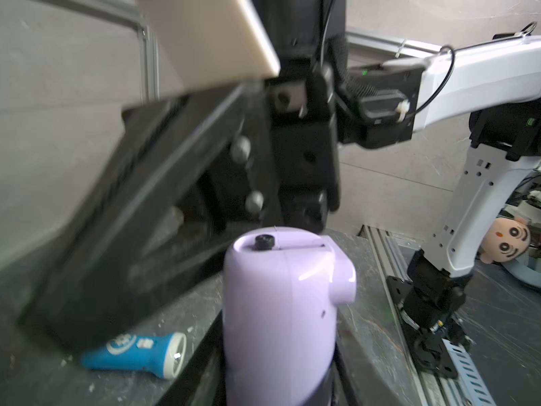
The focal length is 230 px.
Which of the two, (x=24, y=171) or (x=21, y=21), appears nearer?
(x=21, y=21)

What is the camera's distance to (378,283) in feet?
1.761

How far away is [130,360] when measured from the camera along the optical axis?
0.988 feet

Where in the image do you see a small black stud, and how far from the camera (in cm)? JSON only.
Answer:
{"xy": [263, 243], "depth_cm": 7.0}

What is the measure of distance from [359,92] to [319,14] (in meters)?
0.055

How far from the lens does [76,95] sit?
490 millimetres

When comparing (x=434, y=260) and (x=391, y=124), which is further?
(x=434, y=260)

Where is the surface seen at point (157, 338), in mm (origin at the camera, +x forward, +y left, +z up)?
(316, 149, -168)

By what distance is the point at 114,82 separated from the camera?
1.858 ft

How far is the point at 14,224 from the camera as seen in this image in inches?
17.45

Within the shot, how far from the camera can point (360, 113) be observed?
6.15 inches

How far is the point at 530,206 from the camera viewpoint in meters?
0.948

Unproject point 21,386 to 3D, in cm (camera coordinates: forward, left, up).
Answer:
(28.7, 29.0, -20.0)

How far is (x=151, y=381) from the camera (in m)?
0.311

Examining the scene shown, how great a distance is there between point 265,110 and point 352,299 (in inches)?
2.78

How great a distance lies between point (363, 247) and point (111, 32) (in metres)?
0.811

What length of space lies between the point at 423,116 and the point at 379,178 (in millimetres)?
539

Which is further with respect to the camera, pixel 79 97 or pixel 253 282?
pixel 79 97
